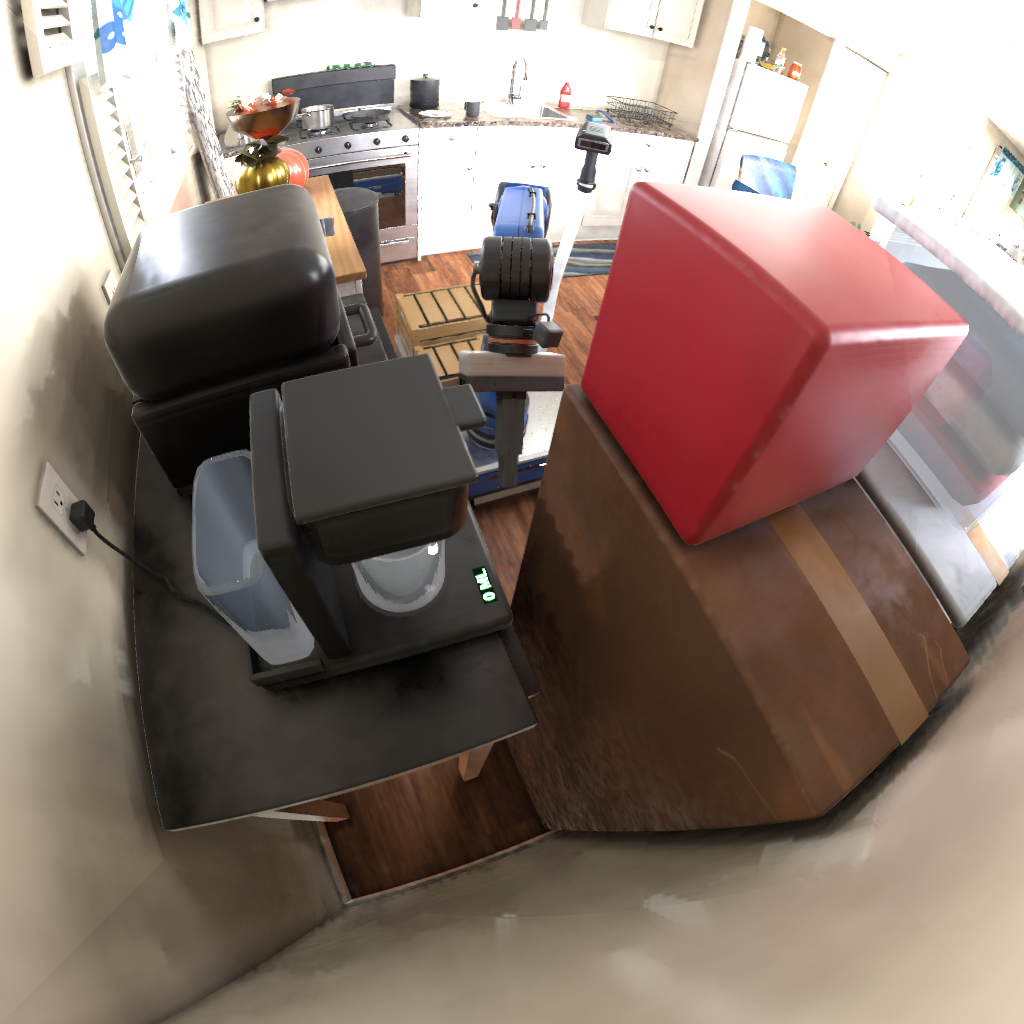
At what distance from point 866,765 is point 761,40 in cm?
436.6

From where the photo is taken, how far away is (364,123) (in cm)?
220.9

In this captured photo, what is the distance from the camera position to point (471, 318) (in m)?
1.853

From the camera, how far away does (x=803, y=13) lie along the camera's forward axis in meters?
1.943

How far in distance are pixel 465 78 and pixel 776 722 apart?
3.626 meters

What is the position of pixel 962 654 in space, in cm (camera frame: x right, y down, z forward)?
(45.2, 14.3, 36.3)

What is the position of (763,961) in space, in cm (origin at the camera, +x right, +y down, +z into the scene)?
(12.7, 22.7, 16.7)

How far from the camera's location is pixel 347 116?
2327 millimetres

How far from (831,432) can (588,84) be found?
378.7cm

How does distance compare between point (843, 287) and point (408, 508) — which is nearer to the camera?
point (843, 287)

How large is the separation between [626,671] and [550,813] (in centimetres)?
85.2

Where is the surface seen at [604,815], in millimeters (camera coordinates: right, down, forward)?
(154, 505, 746)

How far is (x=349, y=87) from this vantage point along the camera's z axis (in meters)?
2.231

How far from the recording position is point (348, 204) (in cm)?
192.3

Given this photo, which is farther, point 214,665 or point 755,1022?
point 214,665

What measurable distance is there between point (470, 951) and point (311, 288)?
2.500ft

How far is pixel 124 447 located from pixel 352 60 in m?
2.888

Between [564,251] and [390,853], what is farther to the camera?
[564,251]

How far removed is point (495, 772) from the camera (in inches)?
54.49

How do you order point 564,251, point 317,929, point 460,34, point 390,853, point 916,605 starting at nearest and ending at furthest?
point 916,605 → point 317,929 → point 390,853 → point 564,251 → point 460,34

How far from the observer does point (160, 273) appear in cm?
49.3

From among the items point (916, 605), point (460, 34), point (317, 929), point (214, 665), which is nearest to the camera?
point (916, 605)

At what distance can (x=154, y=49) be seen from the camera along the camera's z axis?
0.934 metres
